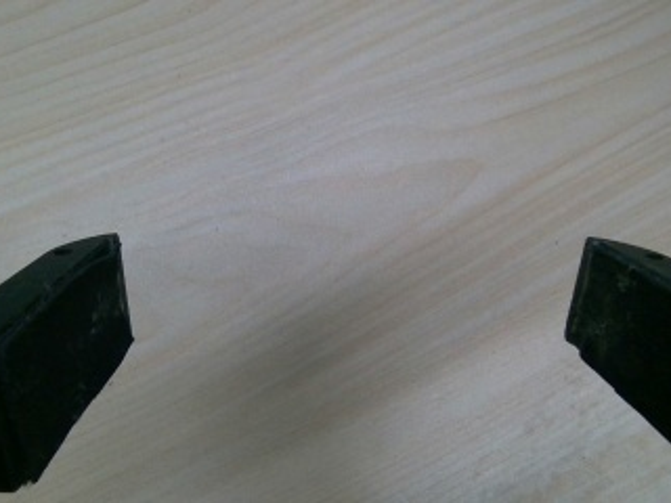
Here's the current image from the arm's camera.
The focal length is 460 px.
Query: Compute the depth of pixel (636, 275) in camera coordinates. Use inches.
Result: 3.1 in
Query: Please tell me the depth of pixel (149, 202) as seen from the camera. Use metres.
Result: 0.160 m
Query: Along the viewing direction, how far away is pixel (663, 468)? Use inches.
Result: 6.0 in
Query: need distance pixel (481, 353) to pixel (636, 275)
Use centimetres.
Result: 8.3 cm
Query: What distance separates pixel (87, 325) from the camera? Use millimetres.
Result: 76 mm
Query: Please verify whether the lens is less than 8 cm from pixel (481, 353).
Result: no
